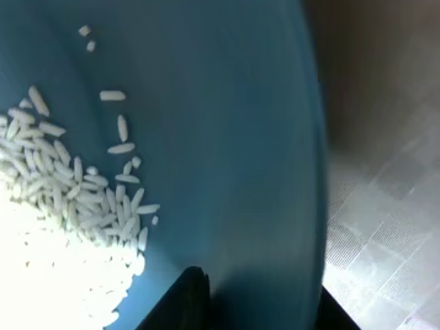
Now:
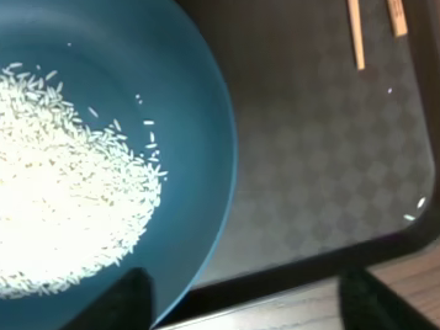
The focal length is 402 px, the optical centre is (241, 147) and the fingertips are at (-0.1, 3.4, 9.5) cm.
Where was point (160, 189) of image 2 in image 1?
[144, 240]
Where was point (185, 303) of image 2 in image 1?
out of view
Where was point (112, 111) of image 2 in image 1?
[28, 70]
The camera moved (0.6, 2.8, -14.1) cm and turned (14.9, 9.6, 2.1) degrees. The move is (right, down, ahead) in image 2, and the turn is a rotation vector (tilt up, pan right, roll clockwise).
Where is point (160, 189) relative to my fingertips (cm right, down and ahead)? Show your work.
Match in image 1: (144, 240)
Lens distortion: small
Without the rotation = (144, 240) rotated by (-14.9, -9.6, -2.1) degrees = (60, 376)
Parallax in y = 376 - 189 = 187 px
Pixels from centre = 376 - 147 = 229 px
Depth = (focal length * move down - pixels from centre * move ahead) / parallax = (402 * 2.8 - 229 * (-14.1)) / 187 = (1125.6 - (-3228.9)) / 187 = 4354.5 / 187 = 23.3 cm
Right of the camera = (x - centre x) * depth / focal length = (160 - 241) * 23.3 / 402 = -4.7 cm
Down from the camera = (y - centre y) * depth / focal length = (189 - 147) * 23.3 / 402 = 2.4 cm
Offset = (right, down, depth) - fingertips = (-4.7, 2.4, 23.3) - (-0.1, 3.4, 9.5) = (-4.6, -1.0, 13.8) cm
Would closing now pinch that exact spot? no
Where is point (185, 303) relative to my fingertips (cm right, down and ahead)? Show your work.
Match in image 1: out of view, so can't triangulate
Depth ≈ 23.2 cm
Right of the camera = (x - centre x) * depth / focal length = (185 - 241) * 23.2 / 402 = -3.2 cm
Down from the camera = (y - centre y) * depth / focal length = (303 - 147) * 23.2 / 402 = 9.0 cm
Offset = (right, down, depth) - fingertips = (-3.2, 9.0, 23.2) - (-0.1, 3.4, 9.5) = (-3.1, 5.6, 13.7) cm
Would closing now pinch that exact spot? no
